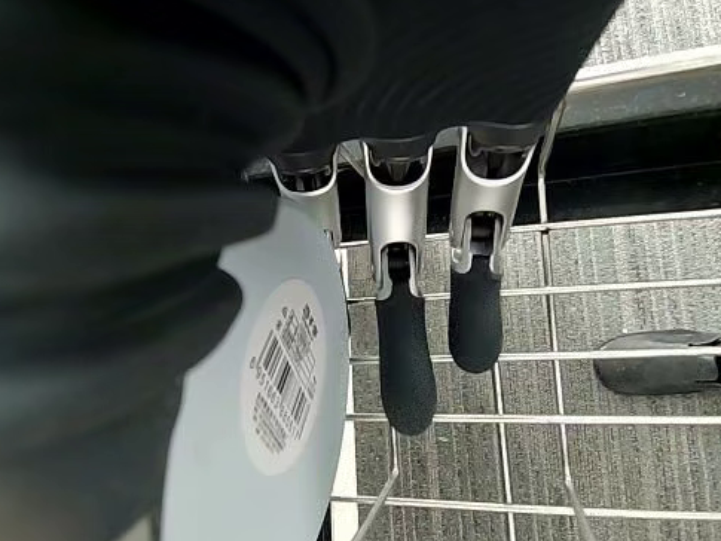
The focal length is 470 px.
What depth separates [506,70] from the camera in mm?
71

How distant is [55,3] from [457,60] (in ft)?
0.163

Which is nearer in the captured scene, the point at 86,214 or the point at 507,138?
the point at 86,214

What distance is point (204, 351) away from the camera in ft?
0.224

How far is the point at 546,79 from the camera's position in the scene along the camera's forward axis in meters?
0.073

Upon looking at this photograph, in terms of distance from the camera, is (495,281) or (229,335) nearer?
(229,335)

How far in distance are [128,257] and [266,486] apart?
0.057 m

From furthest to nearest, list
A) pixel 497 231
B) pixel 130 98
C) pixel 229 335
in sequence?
pixel 497 231 → pixel 229 335 → pixel 130 98

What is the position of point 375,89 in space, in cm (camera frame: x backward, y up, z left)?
(-7.1, 2.8, -0.2)

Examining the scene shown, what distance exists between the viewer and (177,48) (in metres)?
0.044

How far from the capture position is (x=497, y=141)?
0.098m

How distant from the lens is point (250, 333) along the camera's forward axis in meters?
0.080

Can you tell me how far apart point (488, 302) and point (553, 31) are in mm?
89

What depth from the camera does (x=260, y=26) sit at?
0.162ft

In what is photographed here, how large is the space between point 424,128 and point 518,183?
0.151 feet

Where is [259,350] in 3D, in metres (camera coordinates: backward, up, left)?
(-0.083, -0.014, 0.018)

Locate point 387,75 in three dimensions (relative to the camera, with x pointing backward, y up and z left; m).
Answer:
(-0.068, 0.028, -0.004)

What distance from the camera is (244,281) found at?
0.078 m

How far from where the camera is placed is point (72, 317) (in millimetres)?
50

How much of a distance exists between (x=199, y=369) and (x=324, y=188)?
0.202 feet

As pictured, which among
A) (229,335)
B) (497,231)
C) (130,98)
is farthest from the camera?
(497,231)

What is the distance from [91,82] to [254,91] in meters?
0.018

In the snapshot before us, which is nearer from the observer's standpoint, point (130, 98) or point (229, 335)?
point (130, 98)
